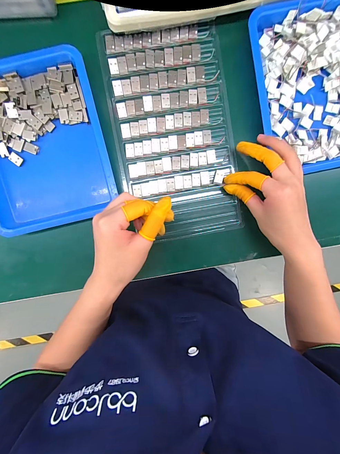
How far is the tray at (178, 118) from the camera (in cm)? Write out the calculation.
Edge pixels: (156, 30), (189, 237)
True size ~ 29.9 cm
Size in the image = sqrt((189 - 156)**2 + (237 - 30)**2) = 210 px
Focal length ~ 220 px
Depth = focal length * true size / size in the image = 220 * 29.9 / 210 = 31.3 cm
